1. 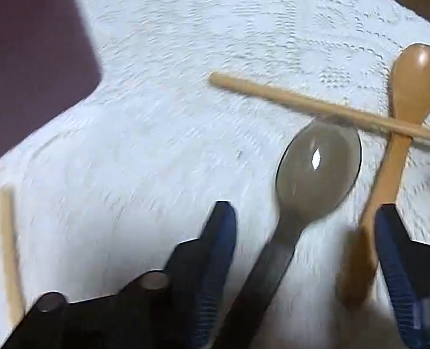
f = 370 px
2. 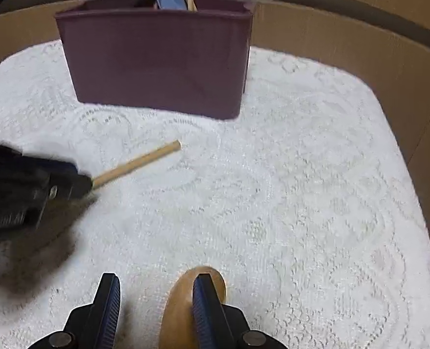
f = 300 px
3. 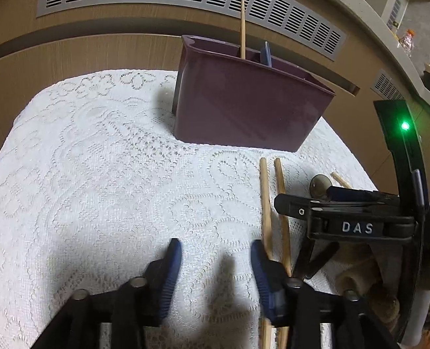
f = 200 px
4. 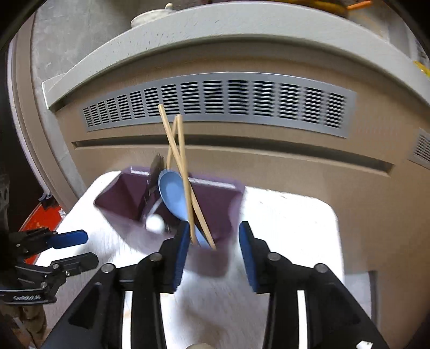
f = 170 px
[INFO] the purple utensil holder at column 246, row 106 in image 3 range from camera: 199 mm.
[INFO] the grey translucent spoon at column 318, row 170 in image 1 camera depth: 141 mm.
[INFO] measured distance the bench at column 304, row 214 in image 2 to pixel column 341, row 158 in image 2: 83 mm.
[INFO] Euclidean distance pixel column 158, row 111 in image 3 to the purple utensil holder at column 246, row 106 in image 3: 121 mm.
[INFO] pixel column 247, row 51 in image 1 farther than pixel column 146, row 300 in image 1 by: 113 mm.
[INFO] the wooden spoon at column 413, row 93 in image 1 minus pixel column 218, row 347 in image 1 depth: 29 mm.
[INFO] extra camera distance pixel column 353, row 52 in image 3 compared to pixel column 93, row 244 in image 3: 214 mm.
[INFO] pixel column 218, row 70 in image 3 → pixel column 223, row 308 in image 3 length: 191 mm.
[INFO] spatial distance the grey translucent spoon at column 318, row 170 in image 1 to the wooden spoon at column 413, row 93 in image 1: 69 mm.
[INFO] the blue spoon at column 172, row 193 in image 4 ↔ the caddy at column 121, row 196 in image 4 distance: 99 mm.
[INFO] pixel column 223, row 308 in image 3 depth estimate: 116 mm.
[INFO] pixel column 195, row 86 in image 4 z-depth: 224 mm.
